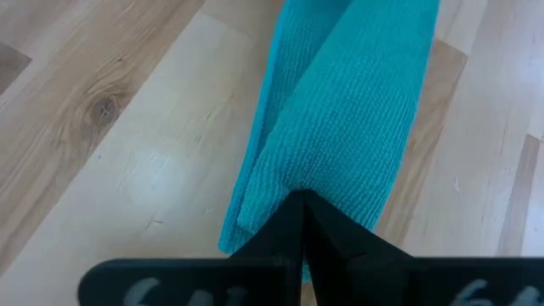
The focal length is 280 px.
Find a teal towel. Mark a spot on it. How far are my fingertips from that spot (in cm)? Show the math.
Where the fingertips would meet: at (299, 204), depth ≈ 11.0 cm
Teal towel: at (337, 110), depth ≈ 10.3 cm
Ahead = object depth - fingertip depth = 10.3 - 11.0 = -0.7 cm
Right of the fingertips ≈ 1.3 cm
Down from the fingertips ≈ -3.6 cm
Distance = sqrt(ahead^2 + right^2 + down^2) = sqrt((-0.7)^2 + 1.3^2 + (-3.6)^2) = 3.9 cm
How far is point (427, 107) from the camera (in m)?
0.131
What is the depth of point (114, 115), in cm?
11.1
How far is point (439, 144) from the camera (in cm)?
12.8
